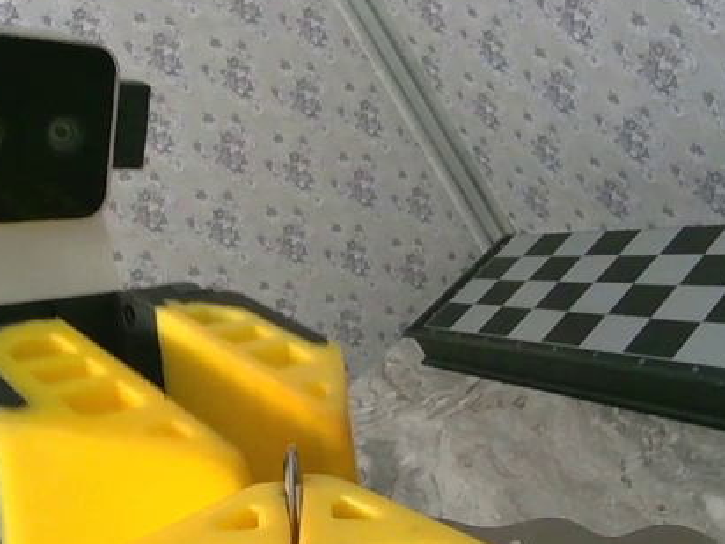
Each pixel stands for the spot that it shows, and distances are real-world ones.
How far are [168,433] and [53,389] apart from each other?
0.023m

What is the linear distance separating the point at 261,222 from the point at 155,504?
28.37 inches

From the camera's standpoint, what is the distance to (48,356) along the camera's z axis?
0.402 feet

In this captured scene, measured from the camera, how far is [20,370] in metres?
0.109

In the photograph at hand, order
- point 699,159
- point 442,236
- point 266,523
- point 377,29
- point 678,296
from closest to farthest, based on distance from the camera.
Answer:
point 266,523 → point 678,296 → point 699,159 → point 377,29 → point 442,236

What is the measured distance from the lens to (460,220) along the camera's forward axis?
93.4 centimetres

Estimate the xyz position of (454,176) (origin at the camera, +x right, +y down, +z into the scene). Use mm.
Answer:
(118, -124, 912)

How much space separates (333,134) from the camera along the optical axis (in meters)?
0.840

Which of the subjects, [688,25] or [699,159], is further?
[699,159]

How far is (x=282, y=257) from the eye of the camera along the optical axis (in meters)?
0.816

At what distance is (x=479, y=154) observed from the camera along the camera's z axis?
0.884 m

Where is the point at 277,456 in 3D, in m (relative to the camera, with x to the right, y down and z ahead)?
(-0.015, 0.032, 0.120)

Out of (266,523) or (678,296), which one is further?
(678,296)

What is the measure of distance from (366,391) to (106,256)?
2.030 ft

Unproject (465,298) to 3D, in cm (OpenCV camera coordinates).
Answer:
(10.5, 2.7, 73.5)

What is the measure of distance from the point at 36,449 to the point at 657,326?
1.681 feet

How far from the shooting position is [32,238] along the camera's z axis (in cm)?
15.6

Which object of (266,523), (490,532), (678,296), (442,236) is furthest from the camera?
(442,236)

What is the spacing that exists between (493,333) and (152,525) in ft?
1.875

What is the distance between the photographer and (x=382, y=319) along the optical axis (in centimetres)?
88.6

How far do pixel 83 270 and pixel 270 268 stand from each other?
0.646 metres

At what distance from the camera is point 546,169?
0.812 m

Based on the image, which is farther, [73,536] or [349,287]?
[349,287]
